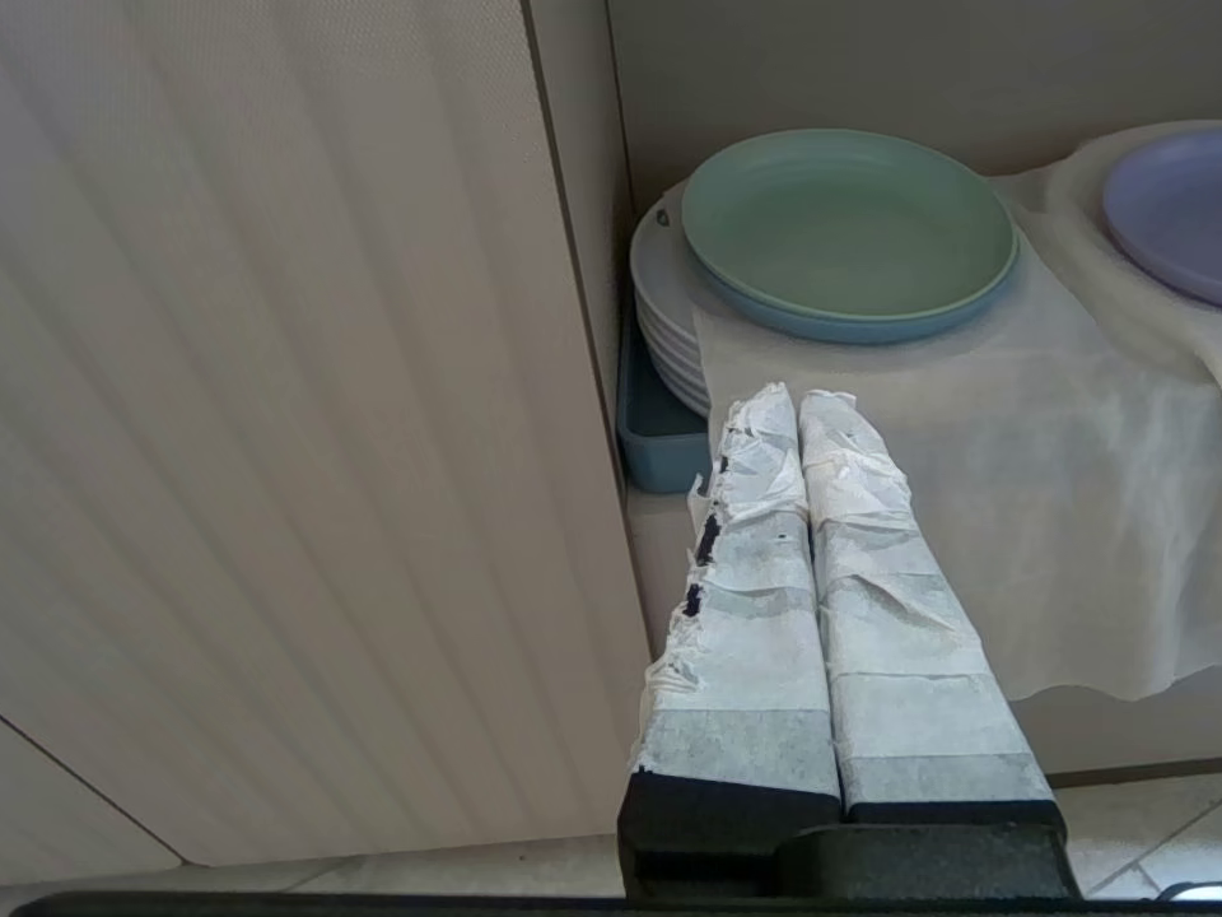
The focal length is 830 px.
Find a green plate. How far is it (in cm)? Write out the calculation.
Pixel: (847, 224)
Endpoints: (682, 203), (1016, 247)
Size in pixels = sqrt((1016 - 682)^2 + (247 - 203)^2) = 337 px
Actual size ≈ 19.6 cm
Distance = focal length * actual size / size in pixels = 830 * 19.6 / 337 = 48.3 cm
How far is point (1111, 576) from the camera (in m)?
0.486
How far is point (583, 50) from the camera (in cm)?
41.2
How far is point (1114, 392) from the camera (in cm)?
43.3
